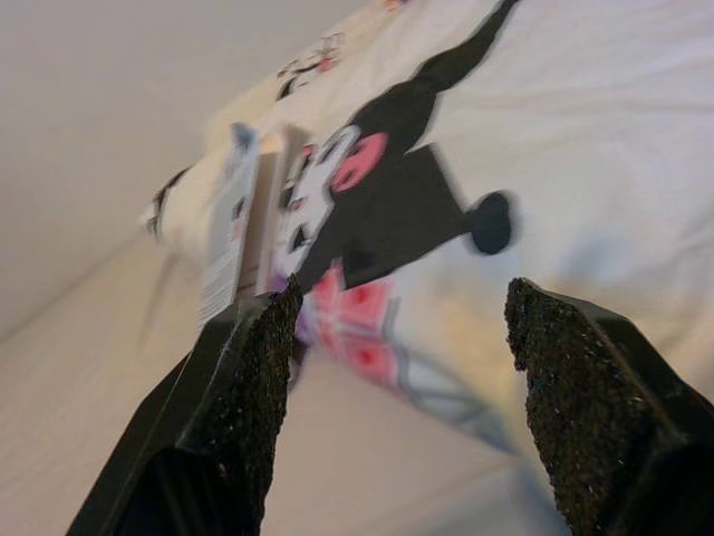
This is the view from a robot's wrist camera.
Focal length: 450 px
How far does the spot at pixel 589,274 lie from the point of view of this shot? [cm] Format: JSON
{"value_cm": 11.7}

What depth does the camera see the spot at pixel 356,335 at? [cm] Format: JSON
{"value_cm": 19.5}

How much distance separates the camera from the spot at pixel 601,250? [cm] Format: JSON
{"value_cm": 11.7}

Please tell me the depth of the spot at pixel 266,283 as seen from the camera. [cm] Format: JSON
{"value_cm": 29.9}

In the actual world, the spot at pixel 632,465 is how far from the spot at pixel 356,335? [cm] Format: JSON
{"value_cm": 13.6}

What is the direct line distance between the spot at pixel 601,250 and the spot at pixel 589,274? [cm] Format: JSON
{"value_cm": 0.7}

